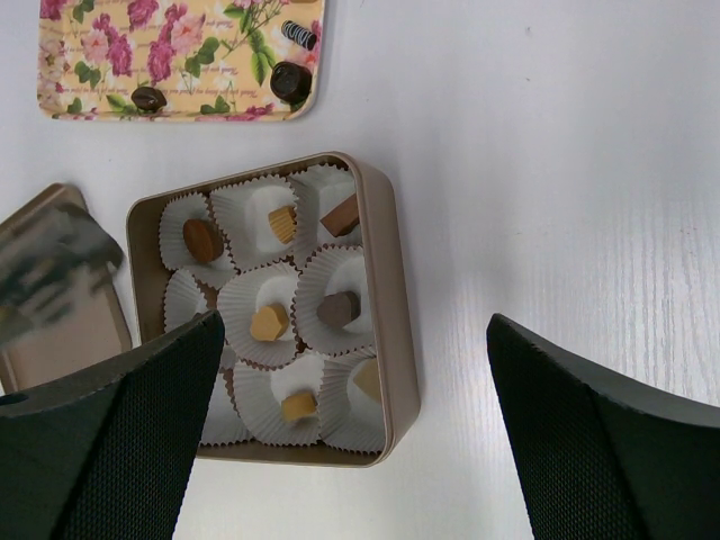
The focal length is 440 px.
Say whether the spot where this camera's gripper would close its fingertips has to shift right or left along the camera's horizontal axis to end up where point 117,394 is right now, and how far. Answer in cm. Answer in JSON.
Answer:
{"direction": "left", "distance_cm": 4.5}

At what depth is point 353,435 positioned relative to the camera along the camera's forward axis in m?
0.292

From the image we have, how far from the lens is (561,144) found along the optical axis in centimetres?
25.6

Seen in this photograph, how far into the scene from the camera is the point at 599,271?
252 millimetres

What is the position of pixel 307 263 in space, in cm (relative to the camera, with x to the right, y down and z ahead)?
(-3.5, -0.3, 28.6)

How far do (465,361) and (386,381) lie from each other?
0.063 metres

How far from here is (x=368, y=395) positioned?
290 mm

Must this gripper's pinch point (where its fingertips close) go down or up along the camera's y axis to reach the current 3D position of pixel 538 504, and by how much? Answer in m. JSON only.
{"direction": "down", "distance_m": 0.040}

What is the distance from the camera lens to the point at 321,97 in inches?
12.30

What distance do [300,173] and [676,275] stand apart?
0.228 metres

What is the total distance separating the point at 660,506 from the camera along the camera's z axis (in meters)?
0.066

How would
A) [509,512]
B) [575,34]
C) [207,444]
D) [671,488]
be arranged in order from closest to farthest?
[671,488] → [575,34] → [509,512] → [207,444]

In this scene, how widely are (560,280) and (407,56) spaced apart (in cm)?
17.3

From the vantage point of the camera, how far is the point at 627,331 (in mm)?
248

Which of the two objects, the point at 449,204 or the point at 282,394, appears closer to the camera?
the point at 449,204

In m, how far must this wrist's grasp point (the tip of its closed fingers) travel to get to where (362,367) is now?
0.153

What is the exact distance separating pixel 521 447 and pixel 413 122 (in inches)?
8.81

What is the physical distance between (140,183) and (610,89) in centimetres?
36.2

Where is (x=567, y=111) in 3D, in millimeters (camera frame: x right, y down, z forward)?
(119, -91, 254)

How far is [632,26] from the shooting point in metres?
0.239

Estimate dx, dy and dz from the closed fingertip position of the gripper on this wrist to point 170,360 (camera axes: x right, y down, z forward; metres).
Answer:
(-0.044, 0.005, -0.041)

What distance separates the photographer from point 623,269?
0.247 m

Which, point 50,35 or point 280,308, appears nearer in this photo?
point 280,308

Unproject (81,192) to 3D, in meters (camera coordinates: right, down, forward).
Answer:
(-0.265, -0.072, 0.413)

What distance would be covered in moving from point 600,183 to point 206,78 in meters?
0.295

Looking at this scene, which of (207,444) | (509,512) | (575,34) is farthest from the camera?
(207,444)

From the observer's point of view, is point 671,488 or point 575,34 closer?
point 671,488
